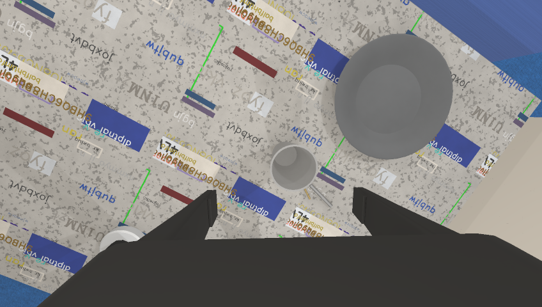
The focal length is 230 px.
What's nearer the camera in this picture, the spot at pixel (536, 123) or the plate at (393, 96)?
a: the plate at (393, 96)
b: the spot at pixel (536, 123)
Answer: a
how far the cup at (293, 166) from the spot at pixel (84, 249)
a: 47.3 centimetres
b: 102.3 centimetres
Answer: a
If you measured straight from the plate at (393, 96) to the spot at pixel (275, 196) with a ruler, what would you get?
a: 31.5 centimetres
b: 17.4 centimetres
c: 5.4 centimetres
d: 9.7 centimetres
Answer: a
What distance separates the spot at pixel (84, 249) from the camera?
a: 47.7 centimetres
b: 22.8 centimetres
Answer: a
